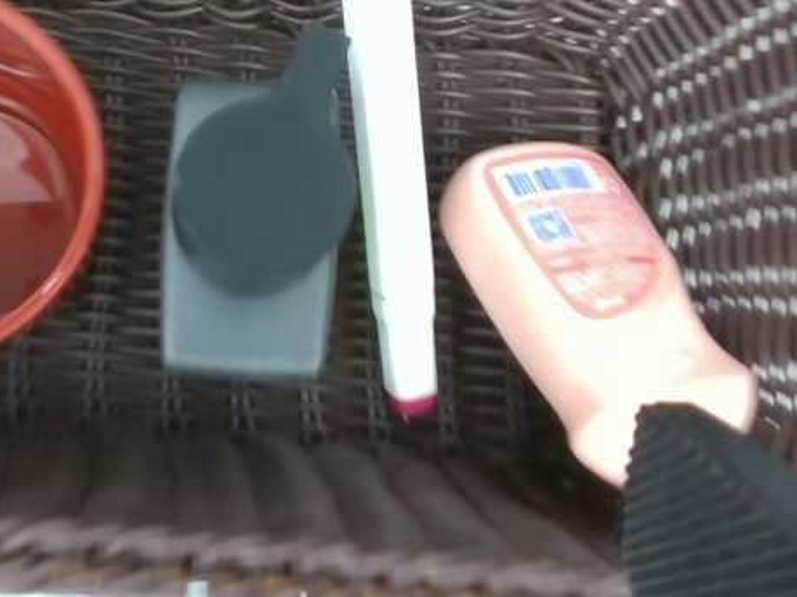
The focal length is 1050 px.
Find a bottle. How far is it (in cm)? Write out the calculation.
Position in the image: (561, 254)
Opposite edges: (514, 353), (671, 256)
Size in the image = sqrt((671 - 514)^2 + (353 - 256)^2) = 185 px
True size: about 4.3 cm
Distance = focal length * true size / size in the image = 1050 * 4.3 / 185 = 24.4 cm
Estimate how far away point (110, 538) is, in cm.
20.5
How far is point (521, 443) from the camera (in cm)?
30.2
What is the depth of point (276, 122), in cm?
17.7
